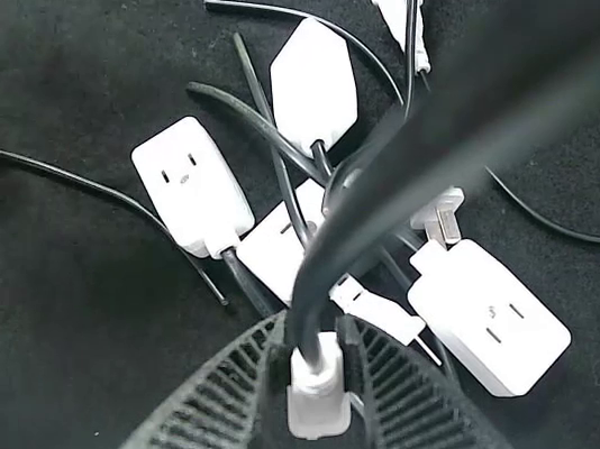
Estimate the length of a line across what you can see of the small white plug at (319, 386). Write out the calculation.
Real span ≈ 1.3 cm
Opposite edges: (288, 386), (344, 386)
Span in the image = 344 - 288 = 56 px
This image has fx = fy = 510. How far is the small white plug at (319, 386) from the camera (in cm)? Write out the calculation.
Depth = focal length * real span / span in the image = 510 * 1.3 / 56 = 11.8 cm
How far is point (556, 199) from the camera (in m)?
0.197
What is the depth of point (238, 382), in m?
0.104
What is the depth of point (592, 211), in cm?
19.4
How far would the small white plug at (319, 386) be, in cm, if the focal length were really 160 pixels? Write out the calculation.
Depth = focal length * real span / span in the image = 160 * 1.3 / 56 = 3.7 cm
